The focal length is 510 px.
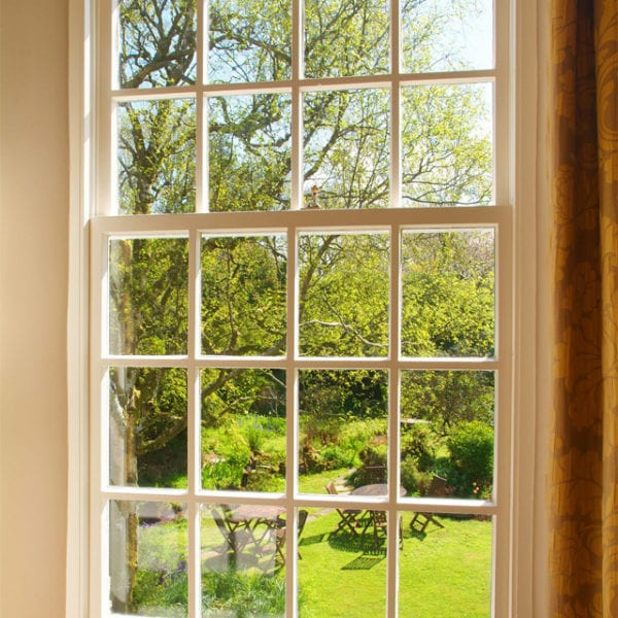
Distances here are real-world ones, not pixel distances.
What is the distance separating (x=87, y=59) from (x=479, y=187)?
3.36 ft

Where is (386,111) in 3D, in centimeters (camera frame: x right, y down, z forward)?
(19, -48, 126)

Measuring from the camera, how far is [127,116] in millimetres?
1345

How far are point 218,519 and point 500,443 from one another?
0.71 metres

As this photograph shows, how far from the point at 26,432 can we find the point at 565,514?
1238mm

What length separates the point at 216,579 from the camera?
51.3 inches

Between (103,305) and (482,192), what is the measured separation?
980 millimetres

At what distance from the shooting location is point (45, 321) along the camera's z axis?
1.28 m

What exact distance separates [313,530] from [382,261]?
687 mm

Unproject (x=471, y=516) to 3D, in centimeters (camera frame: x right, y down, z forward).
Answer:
(38, 49, 122)

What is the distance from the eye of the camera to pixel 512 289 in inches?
46.4

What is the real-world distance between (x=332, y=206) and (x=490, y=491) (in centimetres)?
79

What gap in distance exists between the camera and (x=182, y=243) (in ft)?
4.31

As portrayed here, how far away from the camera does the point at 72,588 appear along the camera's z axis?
127cm

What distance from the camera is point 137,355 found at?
1.32m

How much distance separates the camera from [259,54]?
130 cm

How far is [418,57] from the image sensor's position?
1262 millimetres

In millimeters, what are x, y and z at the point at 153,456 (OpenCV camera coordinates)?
(-399, 381, 1324)
